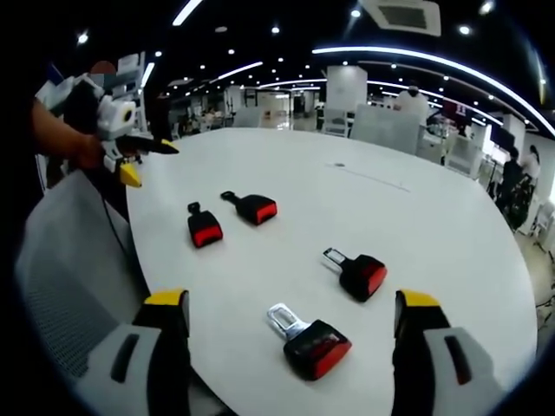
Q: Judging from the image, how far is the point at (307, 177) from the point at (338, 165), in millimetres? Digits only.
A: 161
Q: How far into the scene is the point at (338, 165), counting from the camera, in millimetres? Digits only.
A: 587
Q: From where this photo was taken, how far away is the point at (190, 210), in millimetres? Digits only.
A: 354
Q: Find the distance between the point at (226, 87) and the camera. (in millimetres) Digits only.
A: 5486
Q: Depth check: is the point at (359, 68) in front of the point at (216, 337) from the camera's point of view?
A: No.
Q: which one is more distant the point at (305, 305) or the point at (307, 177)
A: point at (307, 177)
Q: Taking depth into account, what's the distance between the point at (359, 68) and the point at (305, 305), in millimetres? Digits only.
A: 6078
